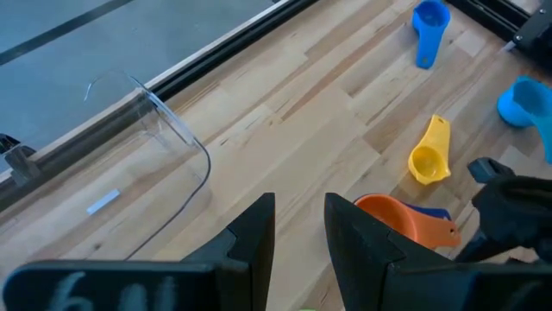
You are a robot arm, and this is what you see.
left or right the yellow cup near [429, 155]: Right.
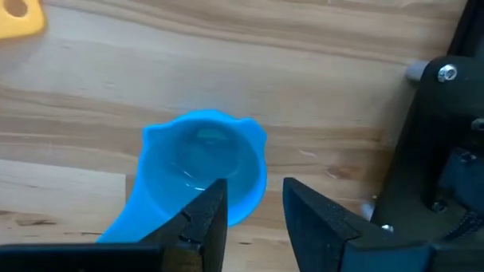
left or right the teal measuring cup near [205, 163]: Left.
